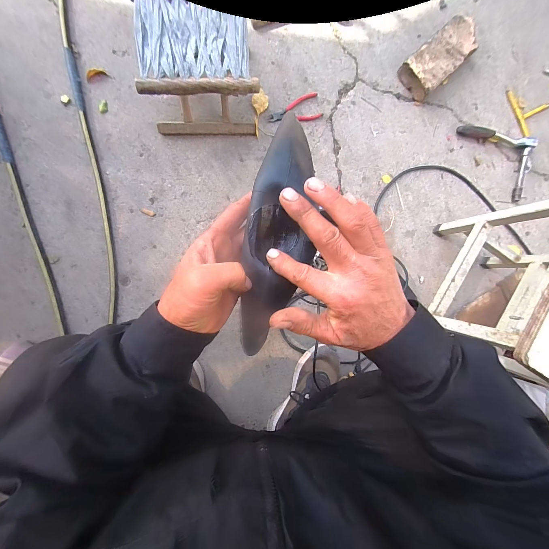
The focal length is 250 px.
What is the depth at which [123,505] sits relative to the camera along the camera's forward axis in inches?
8.26

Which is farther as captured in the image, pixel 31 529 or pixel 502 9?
pixel 502 9

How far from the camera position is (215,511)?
0.597ft

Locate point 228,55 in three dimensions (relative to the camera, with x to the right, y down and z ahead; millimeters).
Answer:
(-93, -438, 502)

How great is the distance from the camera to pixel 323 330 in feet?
0.702

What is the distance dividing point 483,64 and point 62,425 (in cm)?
116.8

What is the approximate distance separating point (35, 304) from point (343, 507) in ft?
2.375

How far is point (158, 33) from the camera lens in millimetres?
485

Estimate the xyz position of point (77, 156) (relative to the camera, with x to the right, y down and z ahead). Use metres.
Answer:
(-0.472, -0.281, 0.594)

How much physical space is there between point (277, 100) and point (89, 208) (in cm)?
54.6

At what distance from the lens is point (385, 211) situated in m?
0.698

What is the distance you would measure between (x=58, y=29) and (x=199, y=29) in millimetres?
392

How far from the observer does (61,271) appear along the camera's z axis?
58.5 centimetres

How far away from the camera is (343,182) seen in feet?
2.238

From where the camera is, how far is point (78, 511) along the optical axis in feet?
0.622

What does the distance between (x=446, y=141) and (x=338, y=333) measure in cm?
78.5

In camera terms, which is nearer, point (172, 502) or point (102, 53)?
point (172, 502)

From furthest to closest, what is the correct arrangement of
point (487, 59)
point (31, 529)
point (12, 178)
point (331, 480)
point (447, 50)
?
point (487, 59) → point (447, 50) → point (12, 178) → point (331, 480) → point (31, 529)

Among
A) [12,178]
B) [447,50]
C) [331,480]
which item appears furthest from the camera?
[447,50]

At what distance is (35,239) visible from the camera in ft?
1.860

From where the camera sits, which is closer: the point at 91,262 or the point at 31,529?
the point at 31,529

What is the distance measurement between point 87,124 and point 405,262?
889 mm

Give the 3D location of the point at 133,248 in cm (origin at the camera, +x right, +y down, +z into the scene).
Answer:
(-34.7, -6.5, 61.3)
